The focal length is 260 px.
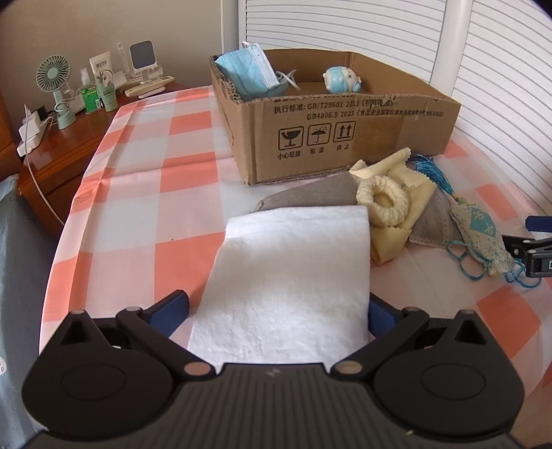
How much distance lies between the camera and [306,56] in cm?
35.1

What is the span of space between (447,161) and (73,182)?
0.673 meters

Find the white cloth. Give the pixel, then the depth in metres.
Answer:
(290, 273), 0.139 metres

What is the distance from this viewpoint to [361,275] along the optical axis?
0.419ft

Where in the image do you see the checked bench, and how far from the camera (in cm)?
(138, 221), 19.1 cm

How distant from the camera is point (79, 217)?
0.191 metres

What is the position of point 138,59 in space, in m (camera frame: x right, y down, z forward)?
(-0.345, -0.446, 0.486)

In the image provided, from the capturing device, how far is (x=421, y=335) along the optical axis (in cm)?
7.5

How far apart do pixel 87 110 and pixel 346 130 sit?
0.673 meters

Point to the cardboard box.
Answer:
(345, 135)

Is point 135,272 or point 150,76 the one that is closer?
point 135,272

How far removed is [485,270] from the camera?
15.9cm

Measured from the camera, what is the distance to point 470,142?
0.303m

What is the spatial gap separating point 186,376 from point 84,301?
0.140m

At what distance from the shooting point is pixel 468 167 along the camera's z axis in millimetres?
255

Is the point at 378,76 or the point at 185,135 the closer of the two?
the point at 185,135

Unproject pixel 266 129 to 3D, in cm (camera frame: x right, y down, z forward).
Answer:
(-0.4, -7.4, 17.6)

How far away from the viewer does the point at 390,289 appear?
155 millimetres

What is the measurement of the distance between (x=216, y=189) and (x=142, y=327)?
0.156 meters

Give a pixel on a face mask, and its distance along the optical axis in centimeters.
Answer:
(248, 73), 25.7 centimeters

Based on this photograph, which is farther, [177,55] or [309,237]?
[177,55]
